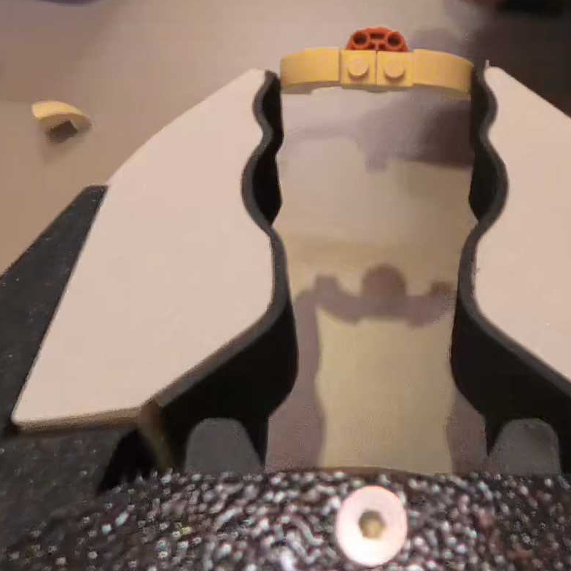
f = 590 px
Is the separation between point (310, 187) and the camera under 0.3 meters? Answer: Yes.
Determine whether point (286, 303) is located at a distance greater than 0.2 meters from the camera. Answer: No.
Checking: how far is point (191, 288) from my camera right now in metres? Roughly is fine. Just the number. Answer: 0.08
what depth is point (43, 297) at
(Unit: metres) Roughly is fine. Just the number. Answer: 0.08
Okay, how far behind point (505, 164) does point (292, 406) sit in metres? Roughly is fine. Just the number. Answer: 0.12
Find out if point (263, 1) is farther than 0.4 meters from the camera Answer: No.
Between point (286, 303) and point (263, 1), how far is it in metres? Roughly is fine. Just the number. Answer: 0.23
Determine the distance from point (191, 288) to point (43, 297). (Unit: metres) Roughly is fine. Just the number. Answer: 0.02
